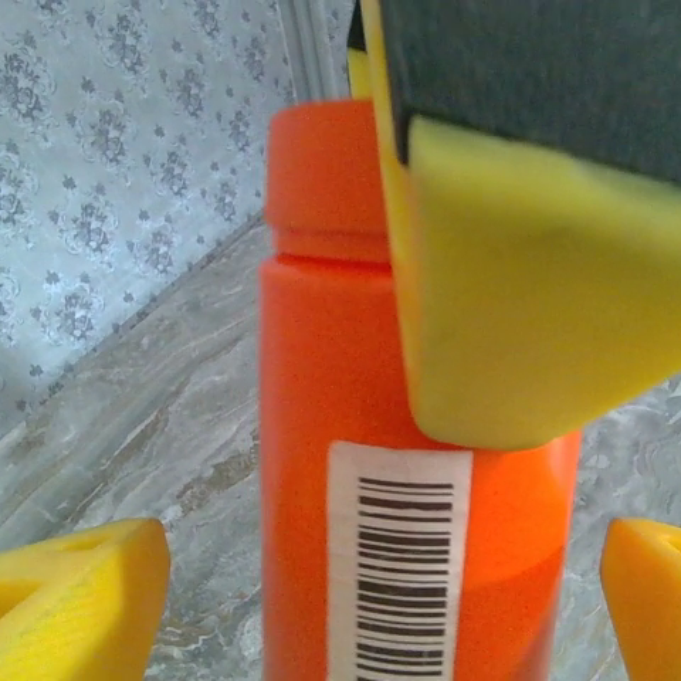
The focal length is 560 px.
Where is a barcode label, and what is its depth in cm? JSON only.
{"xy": [399, 504], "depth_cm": 7.0}
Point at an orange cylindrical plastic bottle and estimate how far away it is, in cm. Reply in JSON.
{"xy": [332, 369], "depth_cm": 6.9}
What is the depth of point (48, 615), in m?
0.062
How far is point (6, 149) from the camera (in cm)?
44.6
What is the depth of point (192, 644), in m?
0.327
